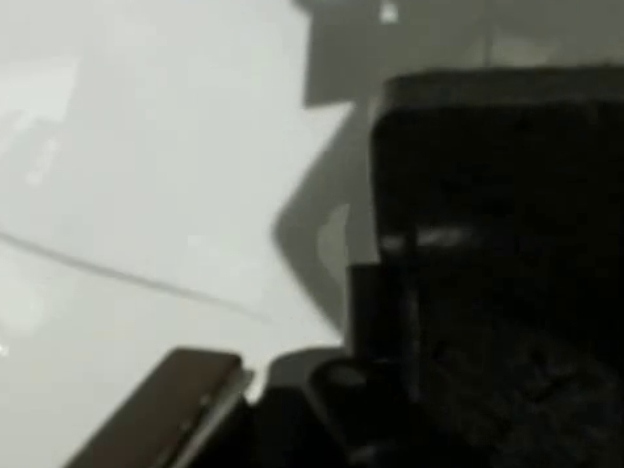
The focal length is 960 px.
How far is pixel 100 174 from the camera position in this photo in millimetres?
356

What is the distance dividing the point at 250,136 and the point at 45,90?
7.9 centimetres

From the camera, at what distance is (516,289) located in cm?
15.2

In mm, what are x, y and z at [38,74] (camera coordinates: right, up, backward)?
(-102, 60, -367)

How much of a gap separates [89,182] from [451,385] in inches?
8.93

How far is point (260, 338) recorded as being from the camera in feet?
1.136

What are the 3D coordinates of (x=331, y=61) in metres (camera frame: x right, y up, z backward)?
(0.009, 0.076, -0.423)

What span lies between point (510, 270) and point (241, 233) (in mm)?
221

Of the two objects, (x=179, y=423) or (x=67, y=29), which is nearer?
(x=179, y=423)

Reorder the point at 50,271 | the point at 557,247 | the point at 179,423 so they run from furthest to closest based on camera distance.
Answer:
the point at 50,271 > the point at 557,247 > the point at 179,423

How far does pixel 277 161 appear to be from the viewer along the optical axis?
387mm

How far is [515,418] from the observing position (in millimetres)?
155

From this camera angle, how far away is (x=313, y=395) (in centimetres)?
12.2

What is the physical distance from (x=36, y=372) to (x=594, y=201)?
21.7cm

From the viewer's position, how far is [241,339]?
344 millimetres

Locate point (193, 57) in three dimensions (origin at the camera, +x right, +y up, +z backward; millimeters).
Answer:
(-48, 72, -396)

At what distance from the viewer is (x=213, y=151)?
0.378m

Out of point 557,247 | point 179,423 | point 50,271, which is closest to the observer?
point 179,423

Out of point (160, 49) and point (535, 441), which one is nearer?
point (535, 441)

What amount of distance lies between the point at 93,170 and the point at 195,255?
0.048 metres

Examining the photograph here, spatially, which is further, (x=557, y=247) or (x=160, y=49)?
(x=160, y=49)

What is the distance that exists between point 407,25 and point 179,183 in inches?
5.91

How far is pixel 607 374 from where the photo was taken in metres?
0.153
